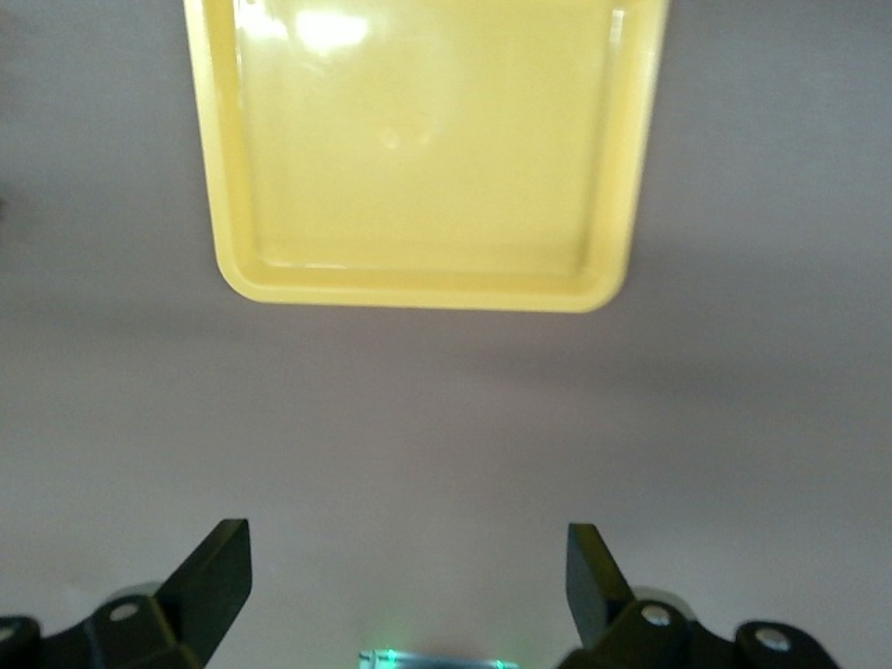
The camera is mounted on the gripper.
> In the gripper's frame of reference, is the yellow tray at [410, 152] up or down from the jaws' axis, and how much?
Up by 176 mm.
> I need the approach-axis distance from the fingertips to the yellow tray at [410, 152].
296 mm.
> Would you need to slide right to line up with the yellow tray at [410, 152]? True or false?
False.
